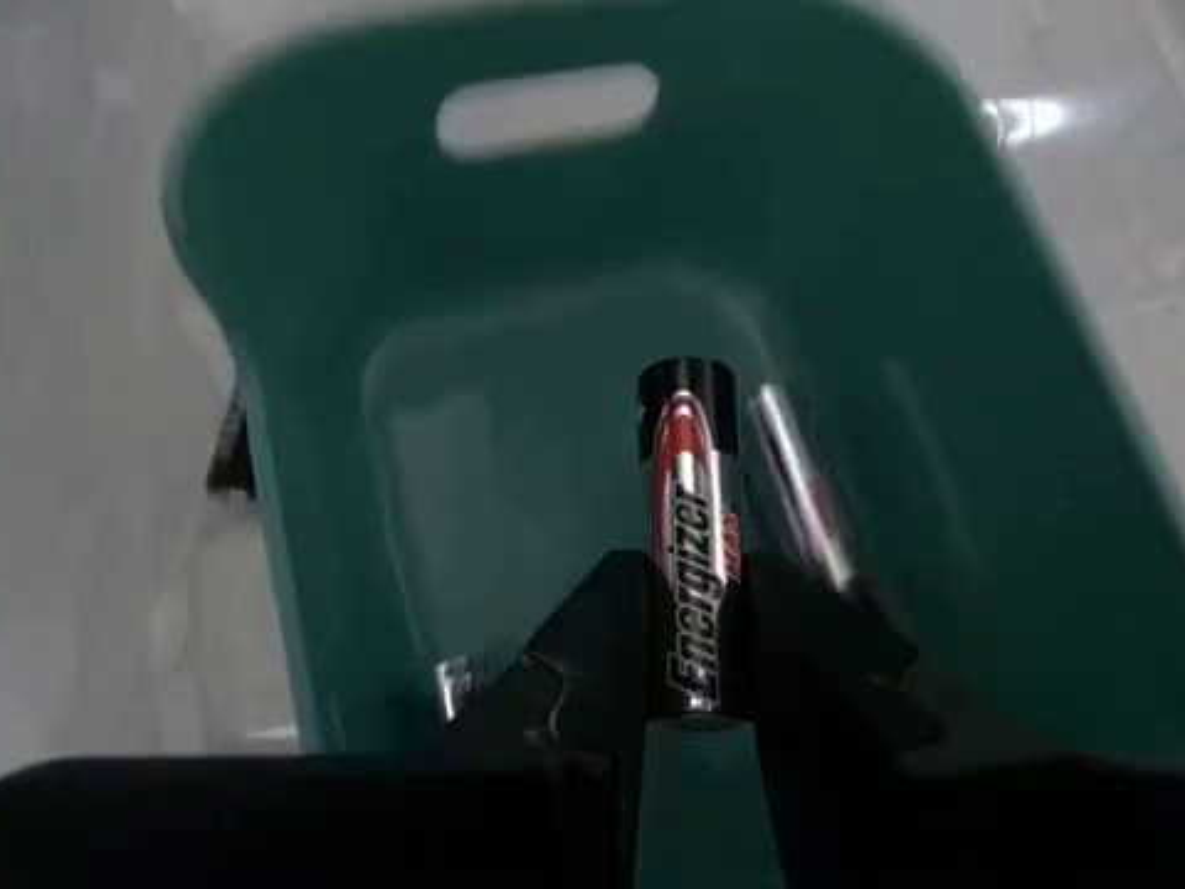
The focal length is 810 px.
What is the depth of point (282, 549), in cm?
10.2
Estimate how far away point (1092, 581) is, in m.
0.102
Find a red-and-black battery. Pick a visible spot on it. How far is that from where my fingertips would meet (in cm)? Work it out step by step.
Where the fingertips would meet: pixel (686, 585), depth ~ 10.9 cm
Red-and-black battery: pixel (697, 626), depth ~ 9.7 cm
Ahead = object depth - fingertip depth = 9.7 - 10.9 = -1.2 cm
Right of the fingertips ~ 0.0 cm
Down from the fingertips ~ 0.3 cm
Straight-line distance = sqrt(ahead**2 + right**2 + down**2) = sqrt((-1.2)**2 + 0.0**2 + 0.3**2) = 1.2 cm
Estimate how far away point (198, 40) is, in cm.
16.8
